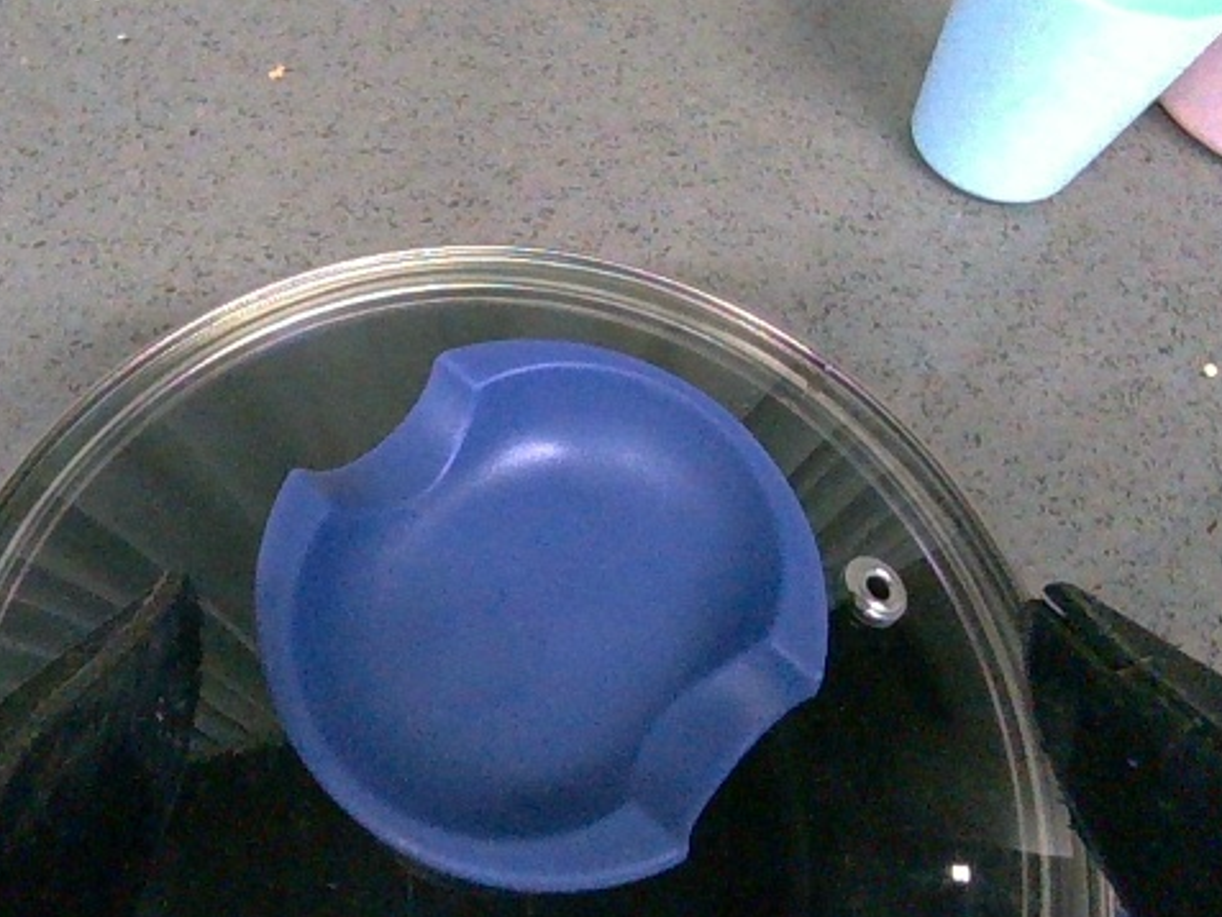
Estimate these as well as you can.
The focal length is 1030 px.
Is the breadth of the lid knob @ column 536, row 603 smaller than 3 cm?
nope

